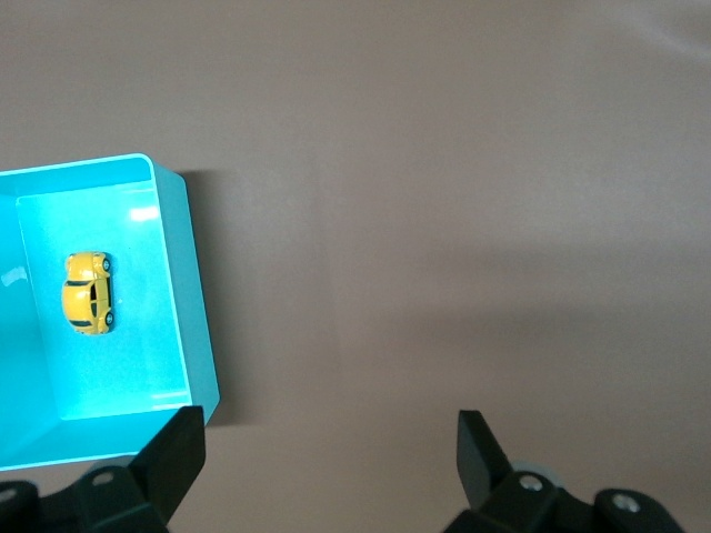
Question: For this image, determine the depth of the point at <401, 68>.
(A) 128.8 cm
(B) 202.3 cm
(C) 52.2 cm
(D) 82.0 cm
Answer: C

Question: For this image, determine the depth of the point at <57, 122>.
(A) 85.7 cm
(B) 53.3 cm
Answer: B

Question: For this image, determine the depth of the point at <349, 50>.
(A) 52.1 cm
(B) 108.3 cm
Answer: A

Question: For this image, determine the depth of the point at <472, 198>.
(A) 85.3 cm
(B) 53.5 cm
Answer: B

Question: For this image, determine the depth of the point at <316, 389>.
(A) 26.6 cm
(B) 56.1 cm
Answer: B

Question: For this image, determine the depth of the point at <508, 292>.
(A) 54.6 cm
(B) 112.8 cm
(C) 26.4 cm
(D) 12.8 cm
Answer: A

